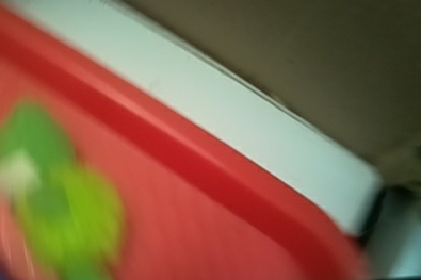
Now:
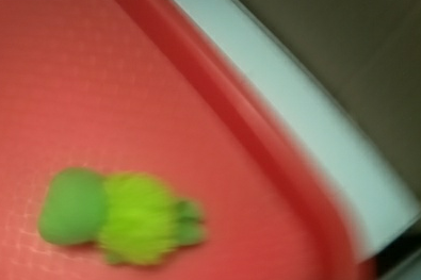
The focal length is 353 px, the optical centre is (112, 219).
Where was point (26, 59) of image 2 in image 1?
out of view
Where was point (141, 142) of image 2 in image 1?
[93, 148]
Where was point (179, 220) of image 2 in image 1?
moved
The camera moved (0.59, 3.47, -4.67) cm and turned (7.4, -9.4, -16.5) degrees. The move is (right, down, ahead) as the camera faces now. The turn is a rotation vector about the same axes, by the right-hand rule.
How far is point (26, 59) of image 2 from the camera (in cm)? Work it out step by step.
Match in image 1: out of view, so can't triangulate
Estimated depth ~ 21.1 cm
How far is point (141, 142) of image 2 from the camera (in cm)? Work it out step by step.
Match in image 1: (93, 148)
Lens distortion: small
Corrected for the turn = (93, 148) rotated by (-7.4, 9.4, 16.5) degrees = (165, 199)
Disparity in y = 199 - 142 = 57 px
Pixels from centre = 199 - 219 = -20 px
Depth = (focal length * move down - pixels from centre * move ahead) / disparity = (353 * 3.47 - (-20) * (-4.67)) / 57 = (1224.91 - 93.4) / 57 = 1131.51 / 57 = 19.9 cm
